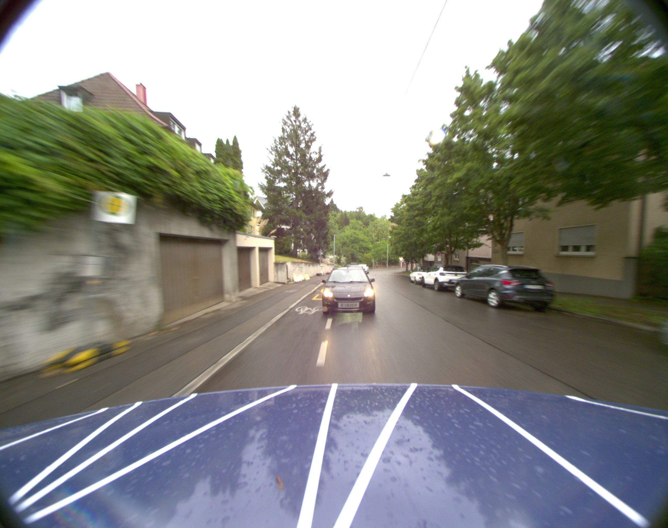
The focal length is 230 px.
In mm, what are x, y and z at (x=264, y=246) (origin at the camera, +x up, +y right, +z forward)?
(1229, -4292, 14199)

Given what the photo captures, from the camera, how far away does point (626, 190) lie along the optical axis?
259 inches

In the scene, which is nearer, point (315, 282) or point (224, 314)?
point (224, 314)

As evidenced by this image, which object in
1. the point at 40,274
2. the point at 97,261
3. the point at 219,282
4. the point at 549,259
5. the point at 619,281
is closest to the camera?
the point at 40,274

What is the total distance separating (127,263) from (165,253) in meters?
1.39

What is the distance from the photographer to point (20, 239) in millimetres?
2902

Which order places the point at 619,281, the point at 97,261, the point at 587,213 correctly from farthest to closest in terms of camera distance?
the point at 587,213 > the point at 619,281 > the point at 97,261

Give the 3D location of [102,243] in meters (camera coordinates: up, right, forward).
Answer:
(0.41, -4.12, 4.14)

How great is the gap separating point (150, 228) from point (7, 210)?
2501mm

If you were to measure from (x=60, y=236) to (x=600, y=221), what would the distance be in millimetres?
18120

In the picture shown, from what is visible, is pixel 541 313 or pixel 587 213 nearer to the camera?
pixel 541 313

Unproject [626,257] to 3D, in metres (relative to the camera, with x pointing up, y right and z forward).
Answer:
(0.37, 12.25, 9.86)

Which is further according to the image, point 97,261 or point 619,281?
point 619,281

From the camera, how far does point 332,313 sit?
26.5 feet

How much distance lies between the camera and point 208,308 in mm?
7882

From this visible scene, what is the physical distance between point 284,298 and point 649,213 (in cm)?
1581

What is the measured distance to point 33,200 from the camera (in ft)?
9.31

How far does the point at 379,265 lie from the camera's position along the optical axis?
261 feet

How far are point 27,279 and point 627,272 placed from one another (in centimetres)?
1753

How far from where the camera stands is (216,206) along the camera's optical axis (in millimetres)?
7096

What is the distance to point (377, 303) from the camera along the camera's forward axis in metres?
9.82

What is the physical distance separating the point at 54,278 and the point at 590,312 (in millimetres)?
13247

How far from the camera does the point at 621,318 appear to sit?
7.04m
